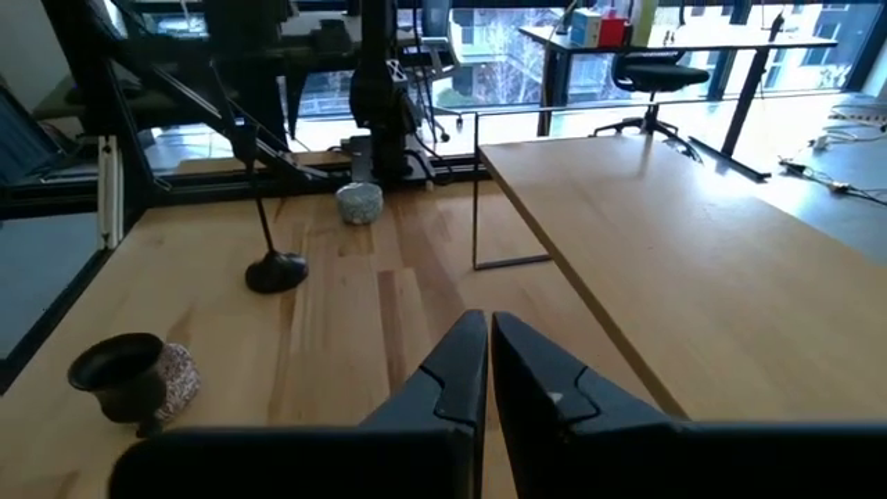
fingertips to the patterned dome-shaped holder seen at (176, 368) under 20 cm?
no
